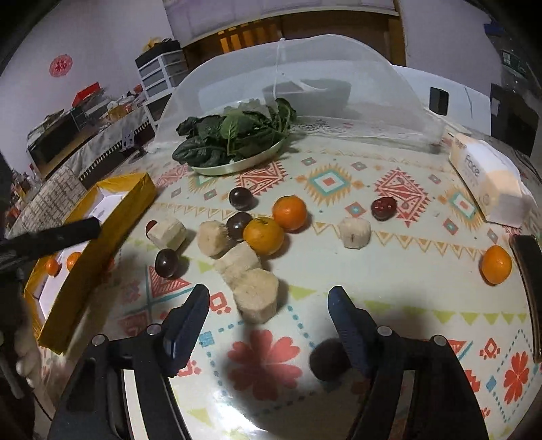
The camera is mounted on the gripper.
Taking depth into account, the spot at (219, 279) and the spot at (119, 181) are 0.322 metres apart.
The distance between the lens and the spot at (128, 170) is 0.455 metres.
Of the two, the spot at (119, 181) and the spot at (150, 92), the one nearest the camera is the spot at (119, 181).
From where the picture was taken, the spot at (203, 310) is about 0.099 metres away.
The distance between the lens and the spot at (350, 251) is 0.169 metres.
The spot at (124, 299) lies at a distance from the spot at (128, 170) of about 0.430 metres.
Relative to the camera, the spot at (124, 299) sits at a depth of 0.179 metres.
